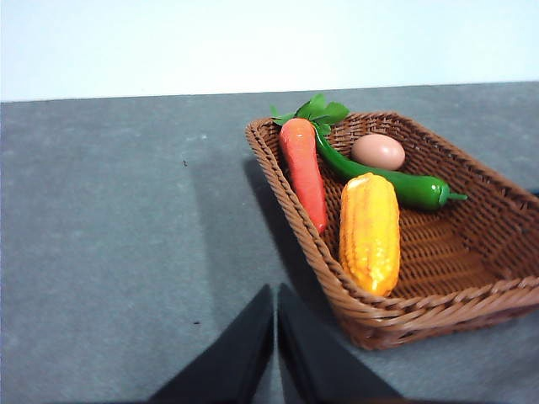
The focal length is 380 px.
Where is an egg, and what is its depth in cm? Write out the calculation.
Pixel: (378, 151)
Edges: (352, 145), (404, 156)
Span in pixels = √((404 − 352)² + (156 − 145)²) = 53 px
Physical span ≈ 5.7 cm
Distance from the camera = focal length × physical span / span in pixels = 380 × 5.7 / 53 = 40.9 cm
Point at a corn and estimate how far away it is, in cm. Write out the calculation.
Pixel: (370, 233)
Edges: (339, 234), (400, 234)
Span in pixels = 400 − 339 = 61 px
Physical span ≈ 4.3 cm
Distance from the camera = focal length × physical span / span in pixels = 380 × 4.3 / 61 = 26.8 cm
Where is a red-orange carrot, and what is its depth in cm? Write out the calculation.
Pixel: (305, 168)
Edges: (290, 178), (320, 173)
Span in pixels = √((320 − 290)² + (178 − 173)²) = 30 px
Physical span ≈ 2.9 cm
Distance from the camera = focal length × physical span / span in pixels = 380 × 2.9 / 30 = 36.7 cm
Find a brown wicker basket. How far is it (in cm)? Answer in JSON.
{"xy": [472, 279], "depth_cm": 29.5}
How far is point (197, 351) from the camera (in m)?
0.244
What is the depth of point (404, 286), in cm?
28.4
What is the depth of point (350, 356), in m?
0.080
